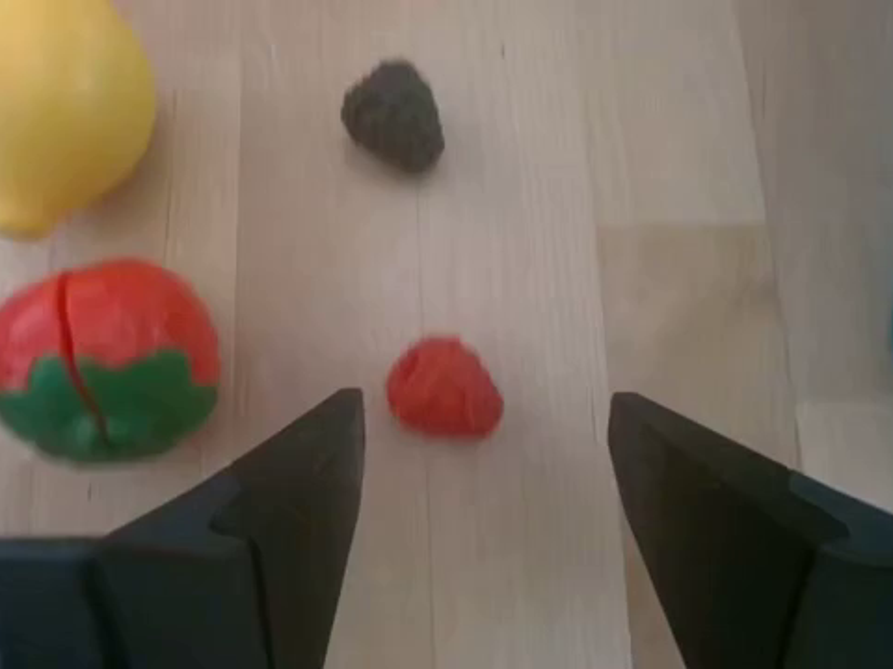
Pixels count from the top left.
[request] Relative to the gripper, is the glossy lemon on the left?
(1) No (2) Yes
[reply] (2)
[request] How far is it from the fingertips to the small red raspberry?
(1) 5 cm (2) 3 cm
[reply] (2)
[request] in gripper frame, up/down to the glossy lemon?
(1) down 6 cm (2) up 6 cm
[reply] (2)
